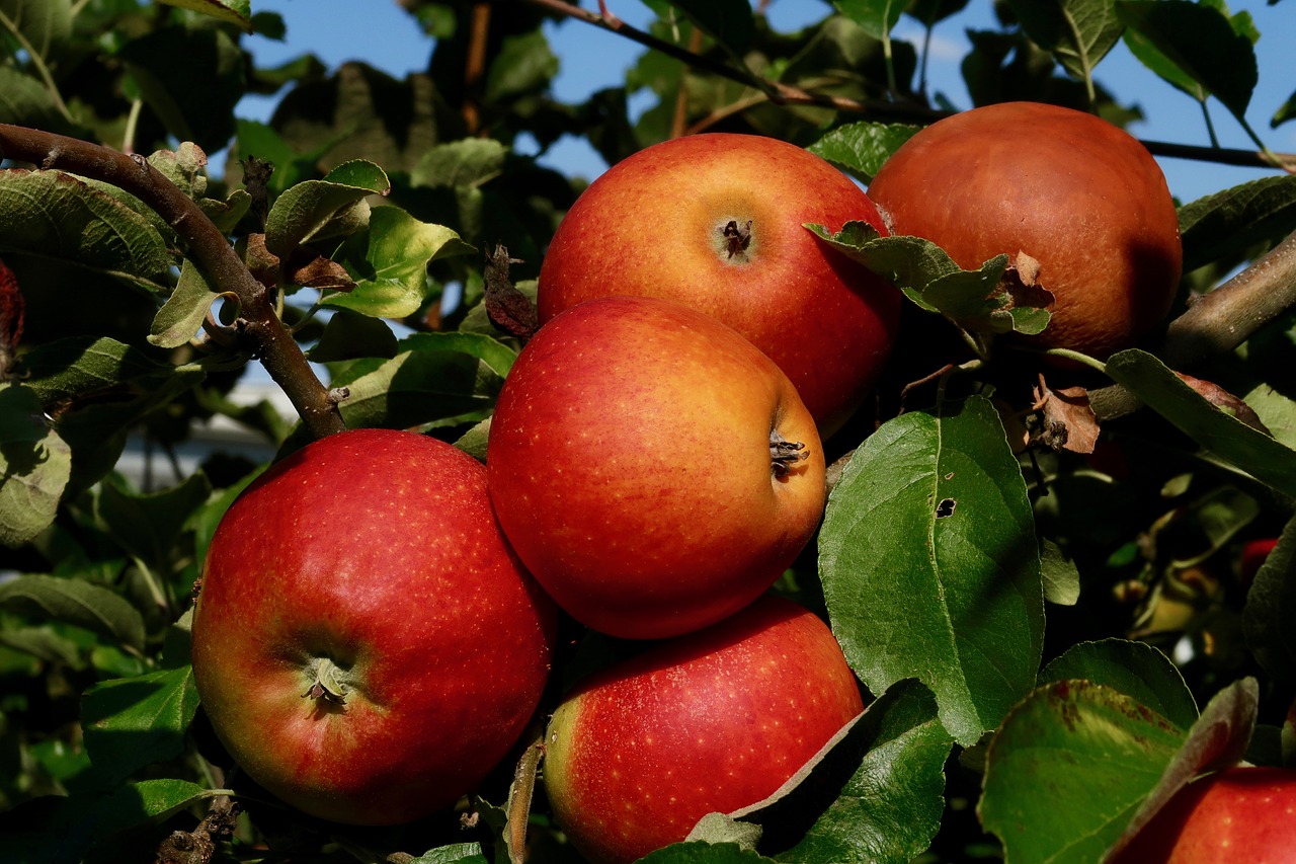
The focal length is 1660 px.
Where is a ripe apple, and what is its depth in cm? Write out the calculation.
Position in the image: (369, 628)
Endpoints: (360, 434), (376, 822)
Size in pixels = √((376 − 360)² + (822 − 434)²) = 388 px
True size ≈ 7.8 cm
Distance = focal length × true size / size in pixels = 1660 × 7.8 / 388 = 33.4 cm
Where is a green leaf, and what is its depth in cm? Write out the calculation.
Position in the image: (936, 563)
Endpoints: (915, 412), (964, 742)
Size in pixels = √((964 − 915)² + (742 − 412)²) = 334 px
True size ≈ 6.8 cm
Distance = focal length × true size / size in pixels = 1660 × 6.8 / 334 = 33.8 cm
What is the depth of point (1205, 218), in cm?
40.9
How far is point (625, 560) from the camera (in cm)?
32.1
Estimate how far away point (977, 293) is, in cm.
33.6
